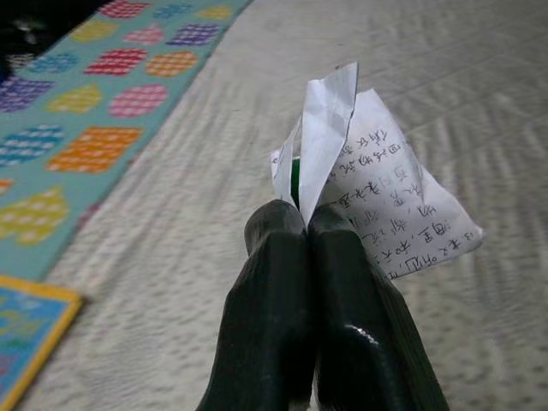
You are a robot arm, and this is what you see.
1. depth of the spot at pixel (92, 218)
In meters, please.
around 0.526 meters
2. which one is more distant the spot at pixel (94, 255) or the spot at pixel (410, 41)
the spot at pixel (410, 41)
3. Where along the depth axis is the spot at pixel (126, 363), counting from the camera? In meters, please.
around 0.372 meters
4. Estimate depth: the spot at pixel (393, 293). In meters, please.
around 0.066 meters
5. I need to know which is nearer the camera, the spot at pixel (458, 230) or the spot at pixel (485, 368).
the spot at pixel (458, 230)
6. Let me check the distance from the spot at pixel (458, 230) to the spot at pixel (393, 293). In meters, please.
around 0.054 meters
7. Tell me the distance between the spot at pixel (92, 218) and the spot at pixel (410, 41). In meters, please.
around 0.814 meters
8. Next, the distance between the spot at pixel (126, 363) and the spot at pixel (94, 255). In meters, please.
around 0.170 meters
